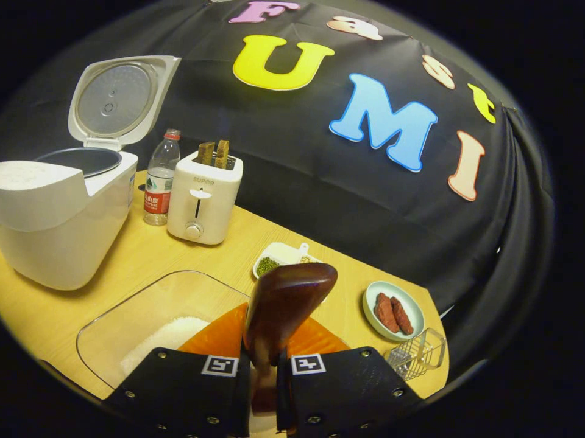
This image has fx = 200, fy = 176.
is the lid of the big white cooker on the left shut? no, its lid is standing open.
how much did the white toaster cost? can't tell from a photo
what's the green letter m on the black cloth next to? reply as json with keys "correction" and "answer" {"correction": "the m is blue, not green", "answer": "it's between the yellow u and the orange-pink i"}
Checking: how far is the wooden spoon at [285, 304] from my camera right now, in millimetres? Approximately 62 mm.
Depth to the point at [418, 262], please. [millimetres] Approximately 628 mm.
